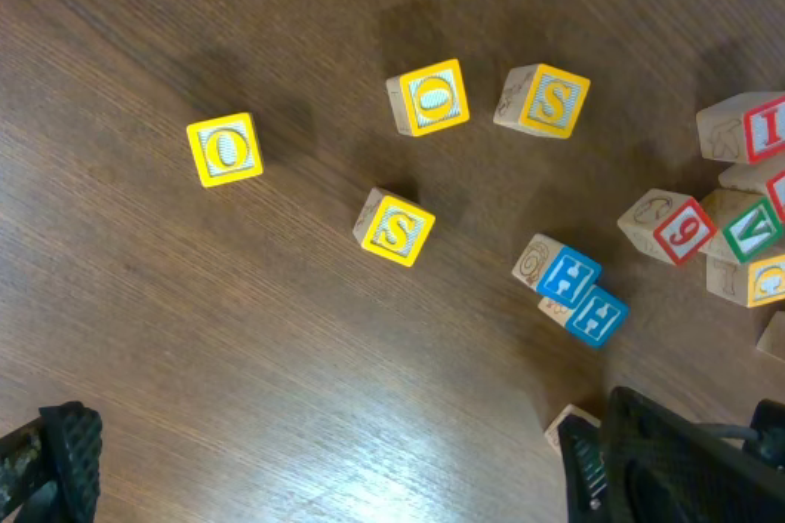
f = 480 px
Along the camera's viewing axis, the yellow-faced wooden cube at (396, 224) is 25.0 cm out.
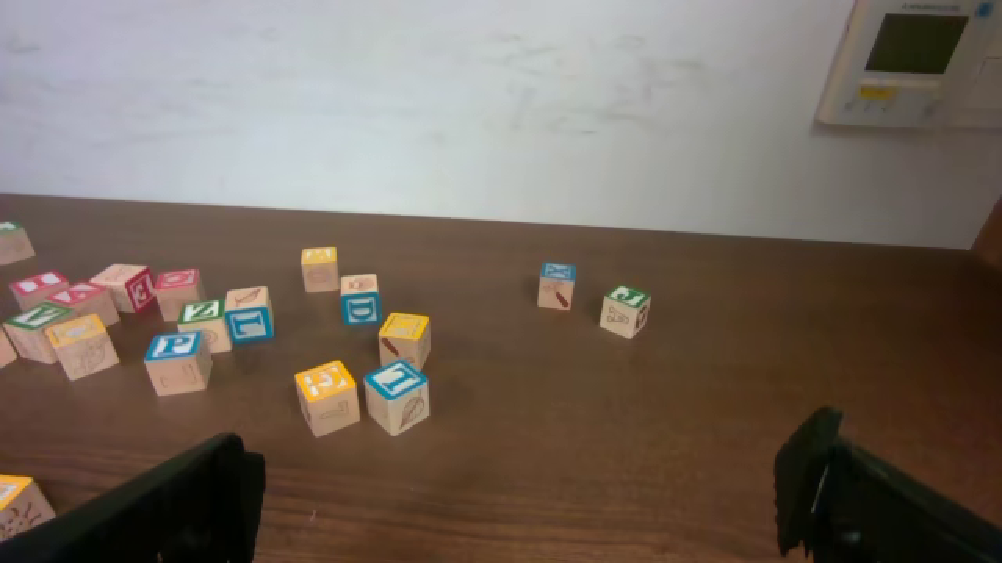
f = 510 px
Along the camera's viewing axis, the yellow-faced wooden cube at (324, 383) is 32.0 cm out.
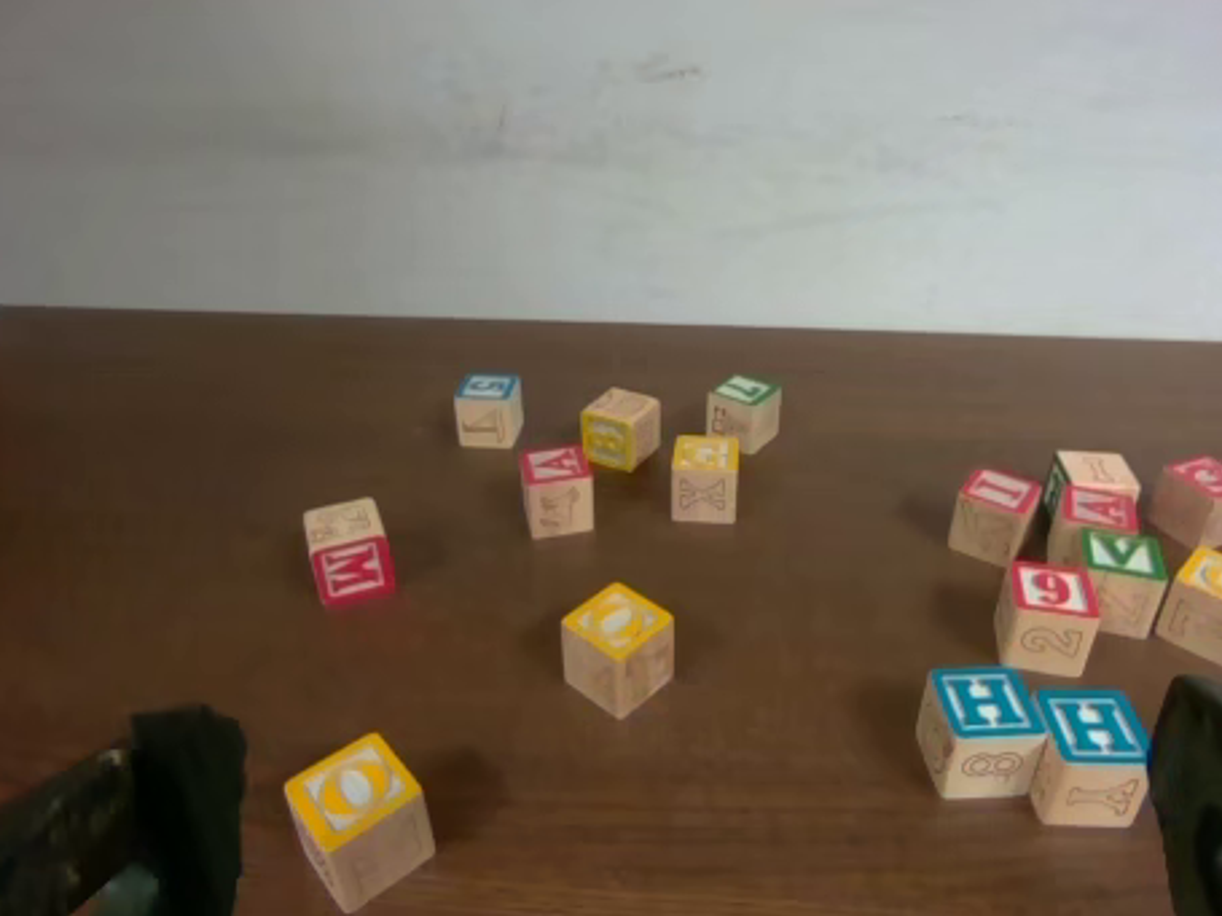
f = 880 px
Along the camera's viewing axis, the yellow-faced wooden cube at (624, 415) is 45.3 cm out.
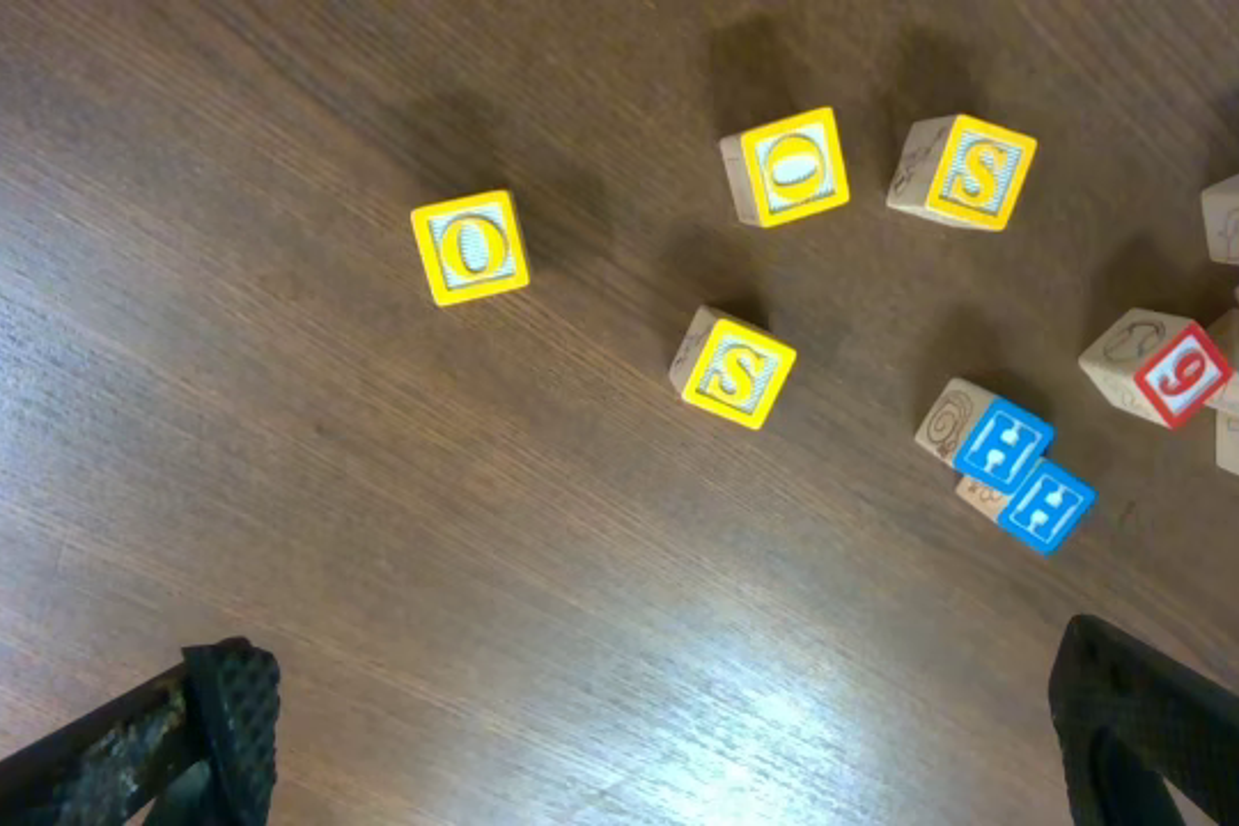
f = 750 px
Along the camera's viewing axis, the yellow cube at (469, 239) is 22.9 cm out.
